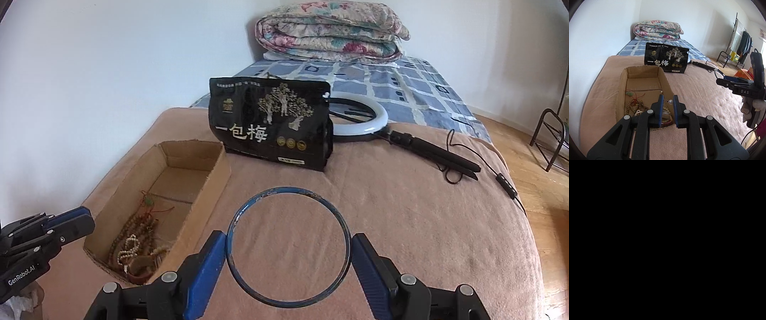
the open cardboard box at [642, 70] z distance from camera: 333 mm
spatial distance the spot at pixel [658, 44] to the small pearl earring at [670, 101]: 319 mm
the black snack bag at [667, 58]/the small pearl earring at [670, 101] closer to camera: The small pearl earring
